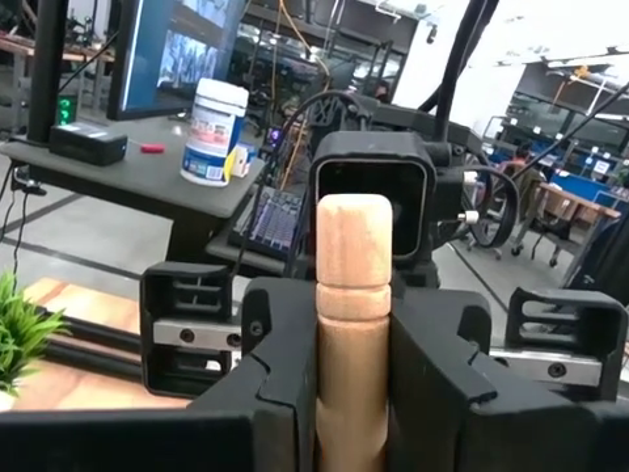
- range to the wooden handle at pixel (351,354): 8.9 centimetres
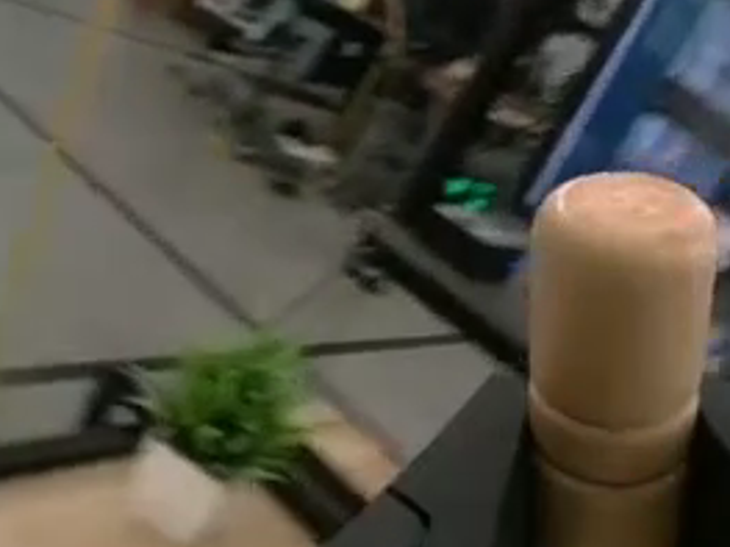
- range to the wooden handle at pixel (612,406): 8.3 centimetres
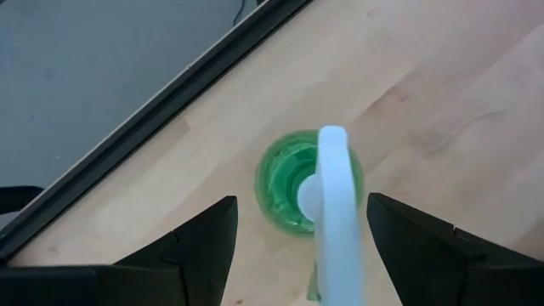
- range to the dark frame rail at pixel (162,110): 25.1 centimetres
